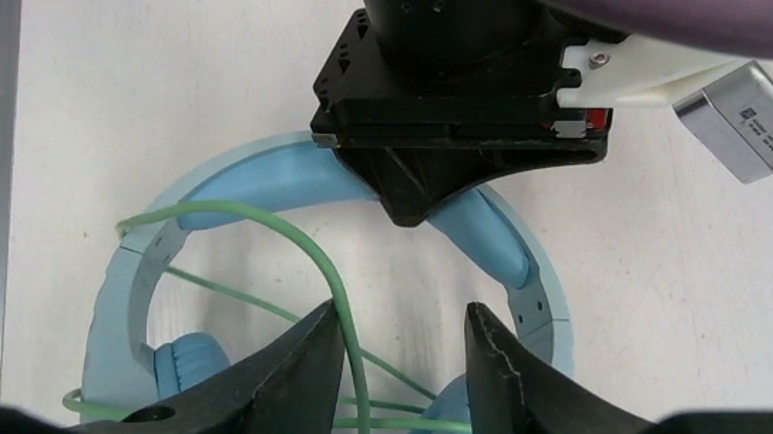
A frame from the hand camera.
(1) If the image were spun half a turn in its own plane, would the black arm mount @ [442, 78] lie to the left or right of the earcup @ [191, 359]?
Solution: Left
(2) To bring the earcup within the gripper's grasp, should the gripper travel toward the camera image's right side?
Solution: No
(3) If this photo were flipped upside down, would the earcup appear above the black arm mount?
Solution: Yes
